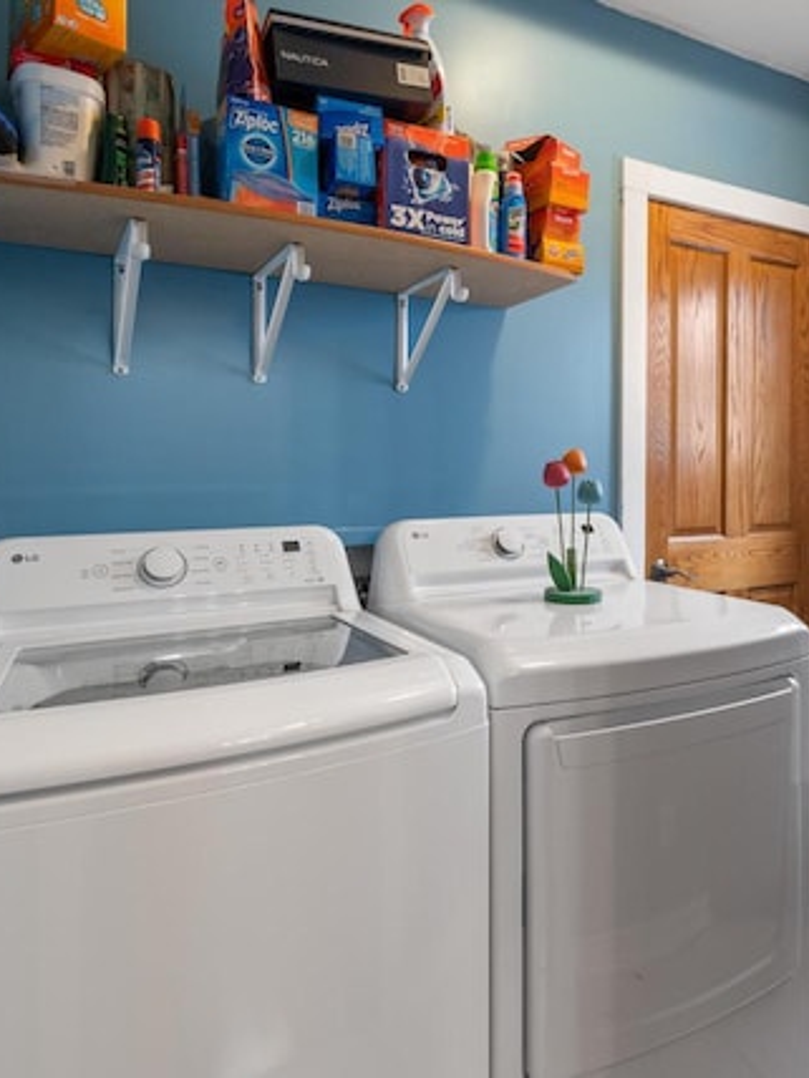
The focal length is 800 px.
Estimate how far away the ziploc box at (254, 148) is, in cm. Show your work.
Edge pixels: (264, 101), (264, 208)
Physical span ≈ 19.3 cm
Apparent span = 208 - 101 = 107 px
Distance from the camera = focal length * physical span / apparent span = 800 * 19.3 / 107 = 144.3 cm
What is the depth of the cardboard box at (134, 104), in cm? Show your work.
Edge pixels: (154, 64), (164, 185)
Physical span ≈ 22.5 cm
Apparent span = sqrt((164 - 154)^2 + (185 - 64)^2) = 121 px
Distance from the camera = focal length * physical span / apparent span = 800 * 22.5 / 121 = 148.8 cm
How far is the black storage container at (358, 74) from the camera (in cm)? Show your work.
Edge pixels: (263, 55), (435, 86)
Physical span ≈ 33.6 cm
Apparent span = sqrt((435 - 263)^2 + (86 - 55)^2) = 175 px
Distance from the camera = focal length * physical span / apparent span = 800 * 33.6 / 175 = 153.6 cm
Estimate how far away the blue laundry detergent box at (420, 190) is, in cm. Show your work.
Edge pixels: (426, 127), (426, 238)
Physical span ≈ 21.9 cm
Apparent span = 238 - 127 = 111 px
Distance from the camera = focal length * physical span / apparent span = 800 * 21.9 / 111 = 157.8 cm
